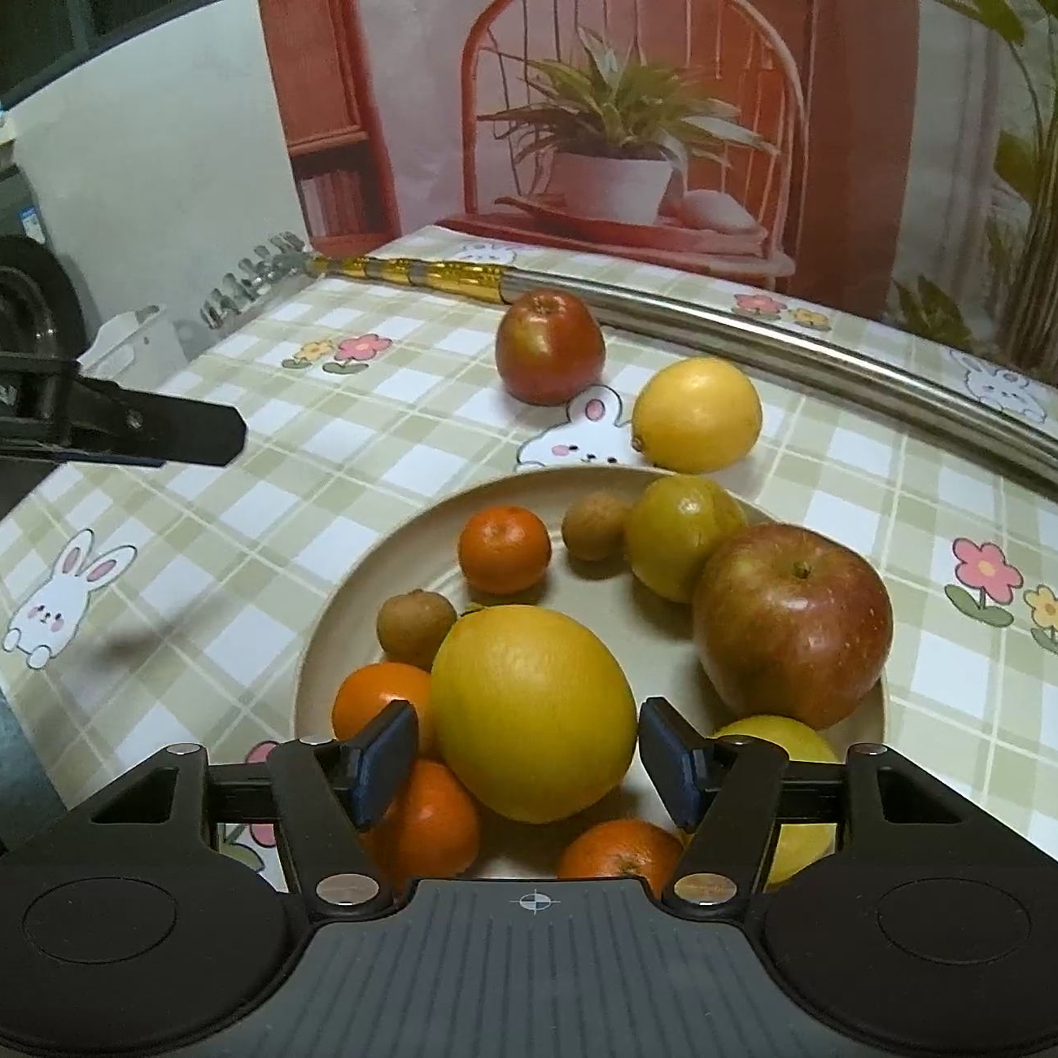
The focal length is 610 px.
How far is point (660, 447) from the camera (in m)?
0.264
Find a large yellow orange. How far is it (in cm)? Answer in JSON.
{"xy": [535, 714], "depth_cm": 12.0}
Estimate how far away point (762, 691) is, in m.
0.161
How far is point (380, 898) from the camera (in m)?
0.057
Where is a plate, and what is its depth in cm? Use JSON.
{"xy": [644, 630], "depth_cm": 22.5}
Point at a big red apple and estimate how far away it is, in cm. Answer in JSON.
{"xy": [793, 622], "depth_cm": 15.5}
